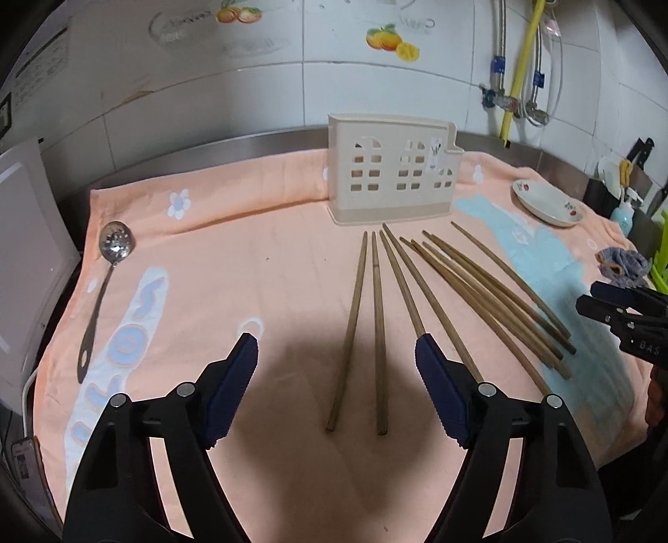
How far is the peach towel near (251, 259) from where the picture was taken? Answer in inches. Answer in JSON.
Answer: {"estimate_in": 11.2}
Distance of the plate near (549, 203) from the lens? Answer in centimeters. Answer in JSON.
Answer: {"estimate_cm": 43.0}
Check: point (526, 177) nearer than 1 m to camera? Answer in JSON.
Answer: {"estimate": true}
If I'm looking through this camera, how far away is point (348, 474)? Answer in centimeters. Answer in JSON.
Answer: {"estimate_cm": 12.5}
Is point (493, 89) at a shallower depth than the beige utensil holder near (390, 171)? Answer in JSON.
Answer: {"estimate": false}
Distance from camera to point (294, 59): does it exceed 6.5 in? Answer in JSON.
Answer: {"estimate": true}
